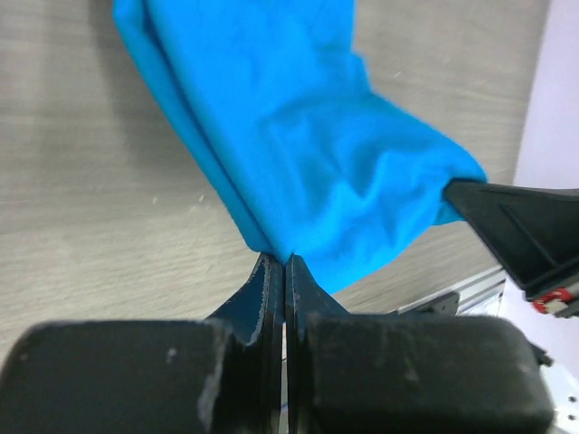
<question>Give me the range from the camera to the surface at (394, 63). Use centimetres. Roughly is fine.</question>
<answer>It's about 36 cm away.</answer>
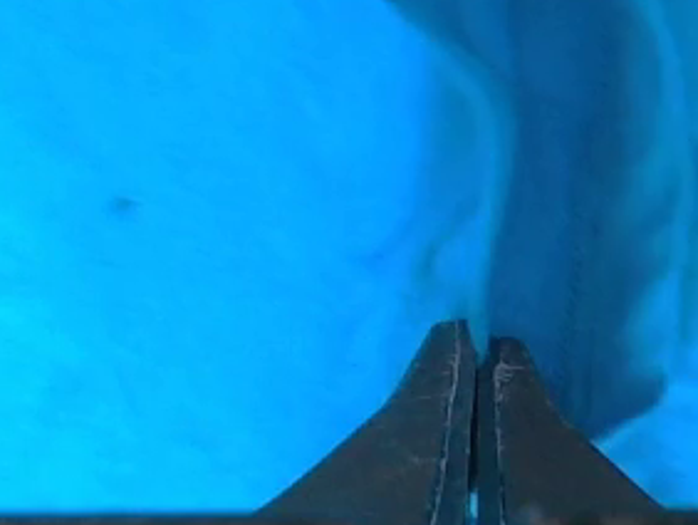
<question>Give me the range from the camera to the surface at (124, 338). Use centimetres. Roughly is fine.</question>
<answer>It's about 20 cm away.</answer>
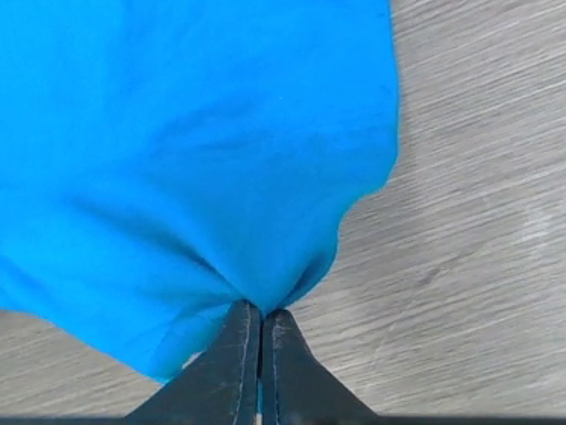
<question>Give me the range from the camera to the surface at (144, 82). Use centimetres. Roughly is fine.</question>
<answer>It's about 33 cm away.</answer>
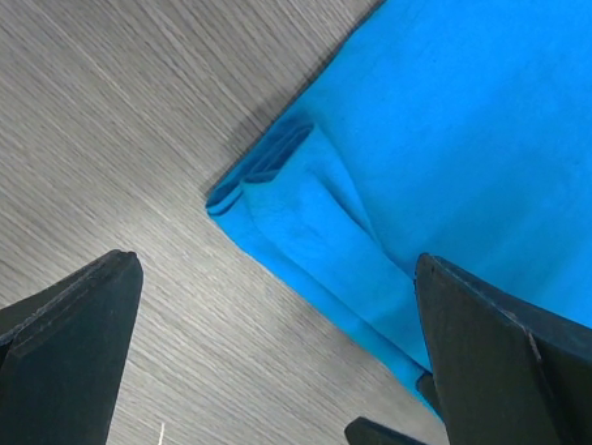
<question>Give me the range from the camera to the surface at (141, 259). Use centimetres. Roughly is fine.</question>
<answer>It's about 26 cm away.</answer>
